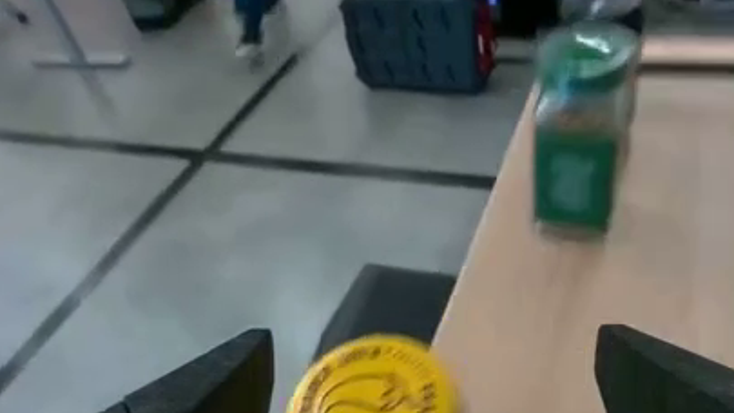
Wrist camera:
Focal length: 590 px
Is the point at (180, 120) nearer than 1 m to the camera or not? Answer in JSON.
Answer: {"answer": false}
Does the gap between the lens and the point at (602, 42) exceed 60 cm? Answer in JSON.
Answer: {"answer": false}
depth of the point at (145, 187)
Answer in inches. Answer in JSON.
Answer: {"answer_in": 83.9}
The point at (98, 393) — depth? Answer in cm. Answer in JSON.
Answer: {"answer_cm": 143.9}
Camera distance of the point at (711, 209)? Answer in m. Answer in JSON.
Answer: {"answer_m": 0.321}
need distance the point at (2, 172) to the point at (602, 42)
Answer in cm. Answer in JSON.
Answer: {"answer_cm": 267.3}
